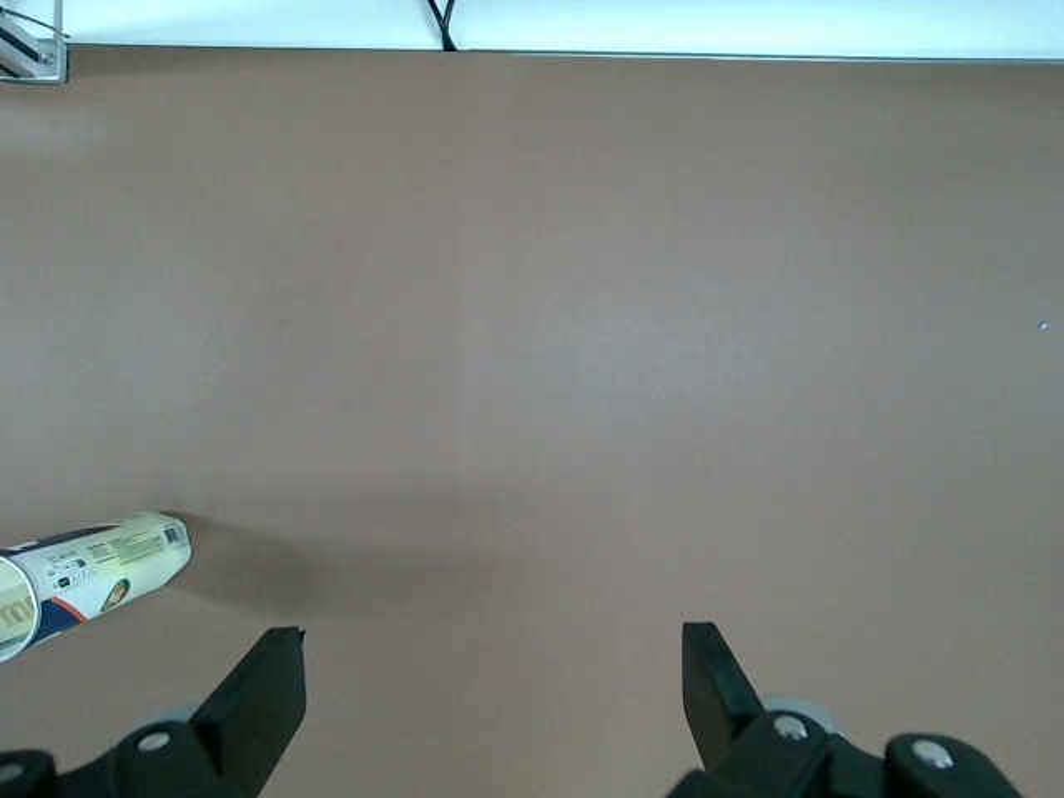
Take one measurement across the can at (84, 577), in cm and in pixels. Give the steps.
True size ≈ 7.3 cm
Endpoints: (64, 533), (102, 613)
Apparent size = √((102 - 64)² + (613 - 533)²) = 89 px
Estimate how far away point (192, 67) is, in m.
0.646
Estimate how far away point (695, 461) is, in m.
0.637
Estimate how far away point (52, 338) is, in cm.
64.2
